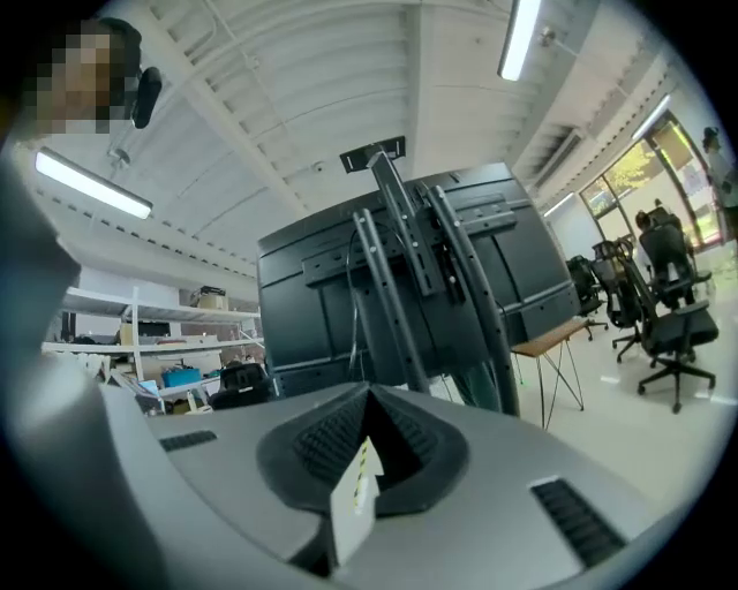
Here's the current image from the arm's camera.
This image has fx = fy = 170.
In this image, the depth of point (219, 297) is roughly 206 centimeters.
Of point (490, 311) and point (507, 279), the one nearer the lens is point (490, 311).
The straight-line distance between point (396, 275) and point (280, 180) is 193 centimeters.
The depth of point (280, 180) is 161 centimeters.
Of point (298, 244) and point (396, 275), the shallower in depth is point (396, 275).
Measured point to point, point (507, 279) and point (219, 297) are 302 centimeters apart.
In camera coordinates, point (394, 134) has a depth of 147 centimeters.
In the real scene, point (490, 311) and point (298, 244) are separated by 67 centimeters, point to point.
